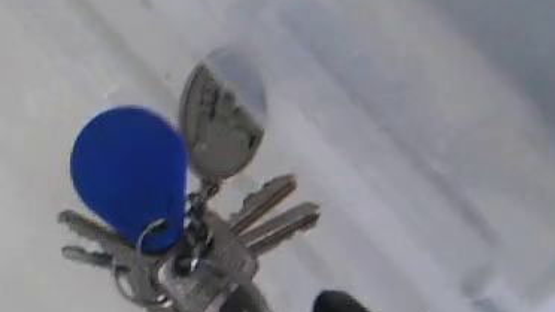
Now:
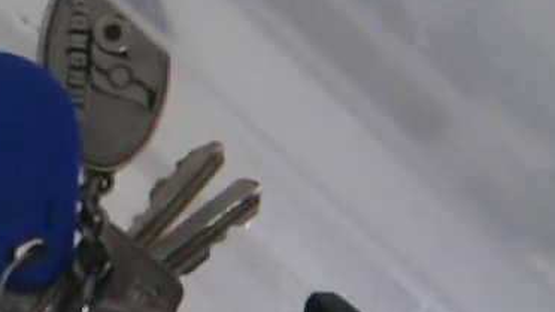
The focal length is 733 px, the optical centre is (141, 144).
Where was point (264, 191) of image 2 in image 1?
[322, 214]
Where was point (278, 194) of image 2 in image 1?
[332, 218]
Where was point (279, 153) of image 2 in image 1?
[336, 188]
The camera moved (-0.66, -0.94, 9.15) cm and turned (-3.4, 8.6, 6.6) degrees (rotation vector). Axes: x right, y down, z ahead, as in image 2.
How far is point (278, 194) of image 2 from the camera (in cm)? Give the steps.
Match in image 1: (332, 218)
Lens distortion: small
With the camera's turn undone = (332, 218) rotated by (3.4, -8.6, -6.6) degrees = (222, 157)
Parallax in x = 222 - 278 = -56 px
Pixels from centre = 222 - 141 = 81 px
Depth = (focal length · move right - pixels from centre · move ahead) / parallax = (733 · (-0.66) - 81 · 9.15) / (-56) = (-483.78 - 741.15) / (-56) = -1224.93 / (-56) = 21.9 cm
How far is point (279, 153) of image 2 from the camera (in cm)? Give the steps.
Match in image 1: (336, 188)
Lens distortion: small
With the camera's turn undone = (336, 188) rotated by (3.4, -8.6, -6.6) degrees = (223, 128)
Parallax in x = 223 - 279 = -56 px
Pixels from centre = 223 - 141 = 82 px
Depth = (focal length · move right - pixels from centre · move ahead) / parallax = (733 · (-0.66) - 82 · 9.15) / (-56) = (-483.78 - 750.3) / (-56) = -1234.08 / (-56) = 22.0 cm
